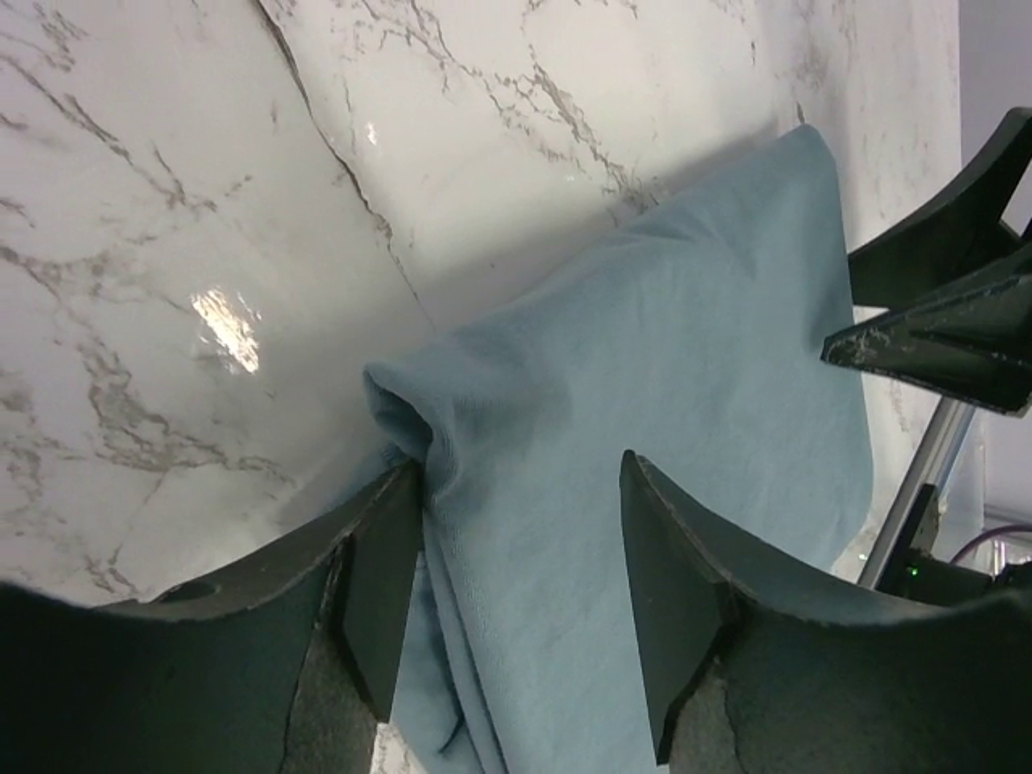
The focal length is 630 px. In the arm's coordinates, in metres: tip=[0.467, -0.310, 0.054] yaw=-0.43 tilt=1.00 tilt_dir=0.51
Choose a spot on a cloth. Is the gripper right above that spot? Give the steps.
Cloth: pixel (668, 347)
Where the gripper would land: (496, 462)
Error right in the image ≈ 0.073 m
Error up in the image ≈ 0.025 m
Image right, in the arm's axes = (cos(yaw), sin(yaw)) = (cos(-0.43), sin(-0.43)) = (0.909, -0.417)
Image up, in the arm's axes = (-sin(yaw), cos(yaw)) = (0.417, 0.909)
Move = error right · image right + error up · image up = 0.073 · (0.909, -0.417) + 0.025 · (0.417, 0.909) = (0.077, -0.008) m
Target = tip + move = (0.467, -0.310) + (0.077, -0.008) = (0.544, -0.318) m
Length of the move = √(0.077² + (-0.008)²) = 0.077 m
Lined up (within 0.02 m)? 0.077 ≥ 0.02, so no
